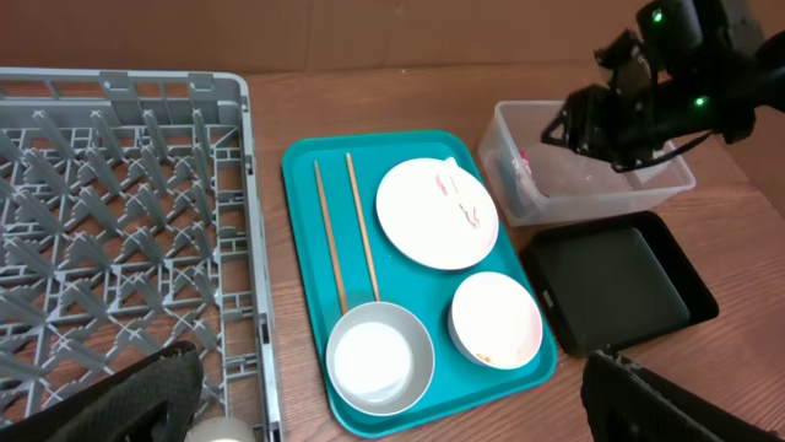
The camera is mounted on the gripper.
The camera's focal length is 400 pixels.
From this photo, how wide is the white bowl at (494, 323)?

12.3 cm.

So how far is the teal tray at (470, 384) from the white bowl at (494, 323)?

8.4 cm.

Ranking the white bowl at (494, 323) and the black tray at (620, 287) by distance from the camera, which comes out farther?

The black tray.

